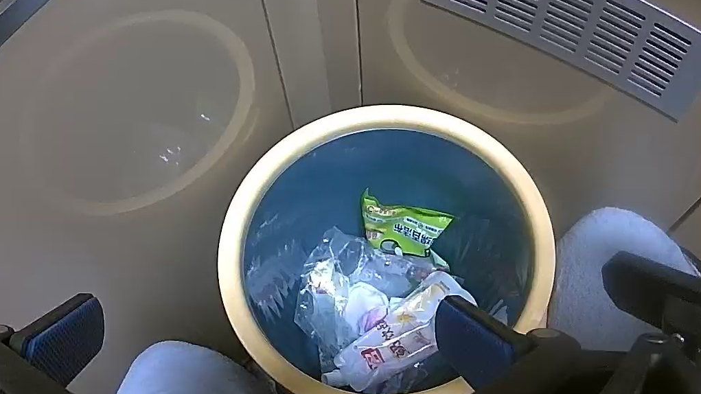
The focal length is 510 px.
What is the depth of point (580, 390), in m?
0.076
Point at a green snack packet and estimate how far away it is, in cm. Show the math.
Pixel: (393, 228)
Edge pixels: (363, 217), (435, 239)
Span in the image = √((435 − 363)² + (239 − 217)²) = 75 px
Real span ≈ 8.7 cm
Distance from the camera = focal length × real span ÷ span in the image = 510 × 8.7 ÷ 75 = 59.2 cm
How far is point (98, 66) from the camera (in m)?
0.290
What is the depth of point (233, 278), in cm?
42.2
